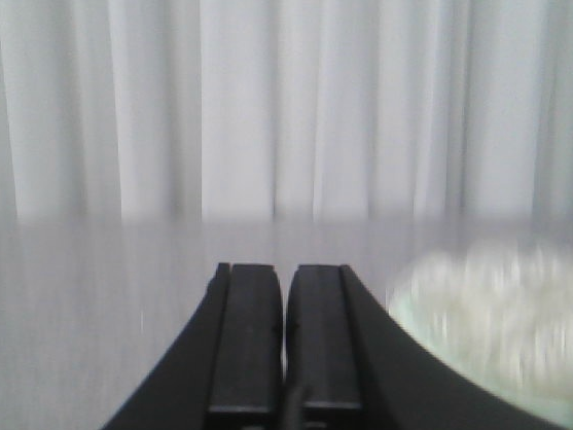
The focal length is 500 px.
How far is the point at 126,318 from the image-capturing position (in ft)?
1.397

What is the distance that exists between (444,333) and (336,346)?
0.281 metres

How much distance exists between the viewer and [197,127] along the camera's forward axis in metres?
0.732

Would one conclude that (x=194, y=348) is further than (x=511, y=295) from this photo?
No

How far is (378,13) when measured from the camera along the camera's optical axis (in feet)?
2.264

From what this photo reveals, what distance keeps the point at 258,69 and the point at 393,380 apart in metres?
0.671

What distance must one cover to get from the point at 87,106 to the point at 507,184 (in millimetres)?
626

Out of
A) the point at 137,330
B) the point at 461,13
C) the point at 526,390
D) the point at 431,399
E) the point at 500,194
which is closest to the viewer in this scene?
the point at 431,399

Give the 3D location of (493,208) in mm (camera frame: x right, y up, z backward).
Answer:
(306, 10, -750)

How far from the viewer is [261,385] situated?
7.8cm

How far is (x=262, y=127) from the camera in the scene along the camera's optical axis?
72.4 cm

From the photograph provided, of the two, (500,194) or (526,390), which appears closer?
(526,390)

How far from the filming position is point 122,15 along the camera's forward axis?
2.216 feet

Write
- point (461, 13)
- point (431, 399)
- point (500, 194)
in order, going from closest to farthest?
point (431, 399) → point (461, 13) → point (500, 194)

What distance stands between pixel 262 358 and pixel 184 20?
0.693 metres

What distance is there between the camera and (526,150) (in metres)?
0.722

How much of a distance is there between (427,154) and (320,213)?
17.6cm

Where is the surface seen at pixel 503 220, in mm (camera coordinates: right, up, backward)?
(308, -8, -721)

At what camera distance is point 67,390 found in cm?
32.6

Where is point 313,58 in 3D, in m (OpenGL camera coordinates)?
(0.038, 0.221, -0.698)

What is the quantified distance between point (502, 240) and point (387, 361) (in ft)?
2.015

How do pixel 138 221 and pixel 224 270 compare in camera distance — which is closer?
pixel 224 270

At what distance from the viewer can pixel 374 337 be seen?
0.276ft
